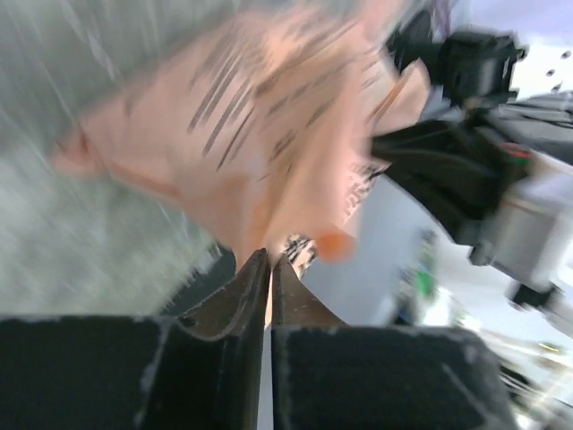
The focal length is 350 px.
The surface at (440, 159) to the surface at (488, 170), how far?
Best guess: 0.032 meters.
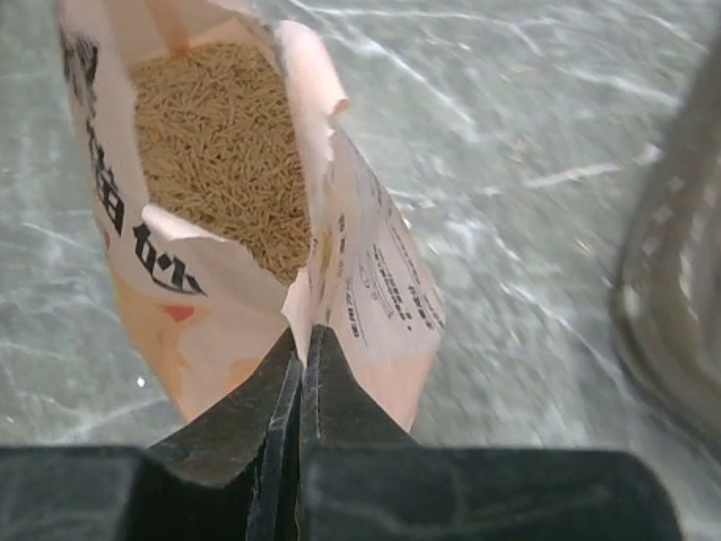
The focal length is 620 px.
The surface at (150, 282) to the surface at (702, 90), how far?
Best guess: 0.298 meters.
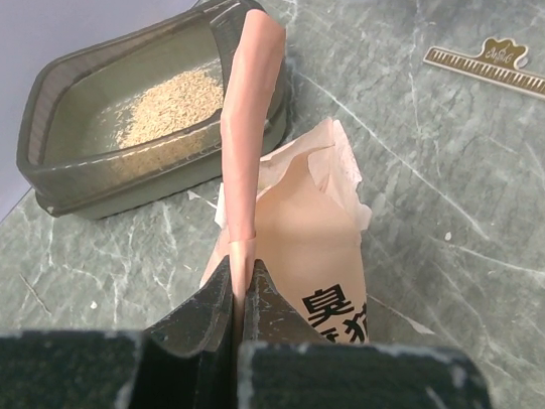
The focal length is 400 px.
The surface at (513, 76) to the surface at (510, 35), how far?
Best guess: 0.070 meters.
